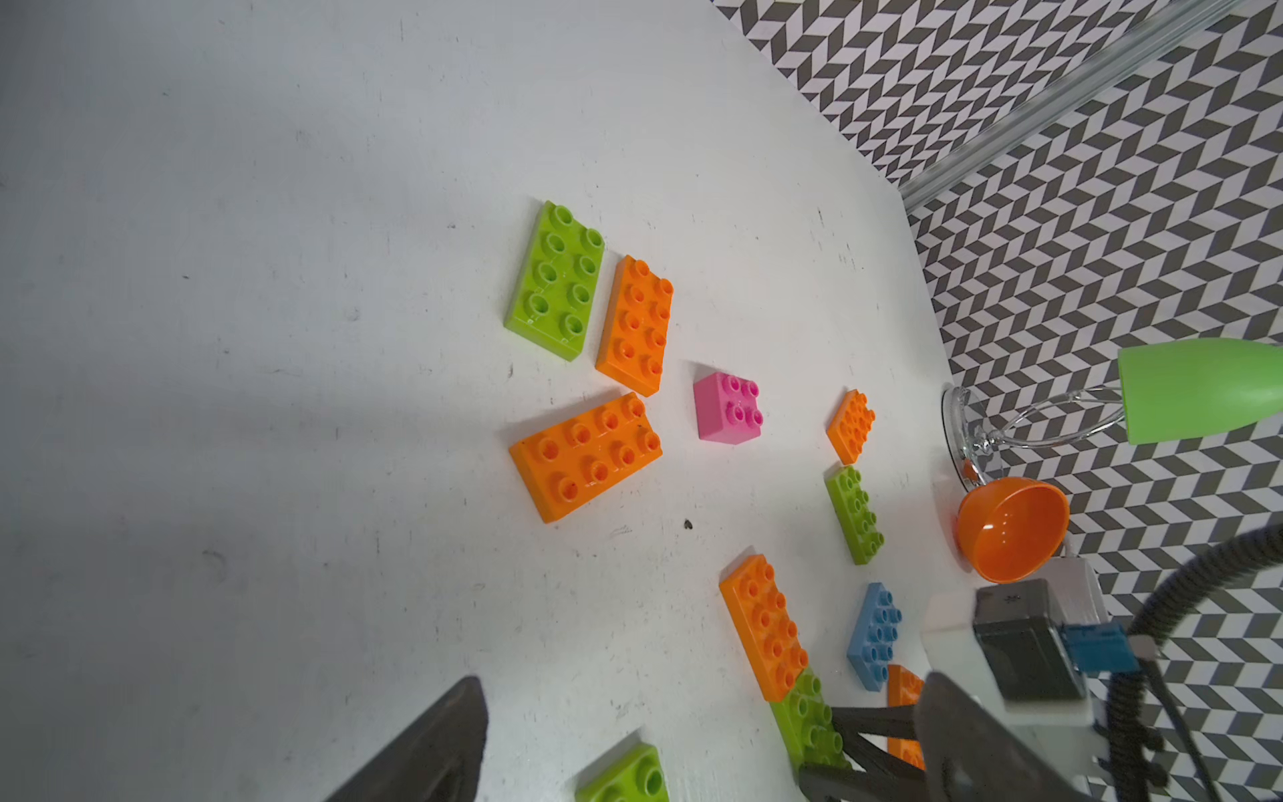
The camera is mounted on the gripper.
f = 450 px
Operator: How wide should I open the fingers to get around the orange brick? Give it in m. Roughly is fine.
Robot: About 0.03 m
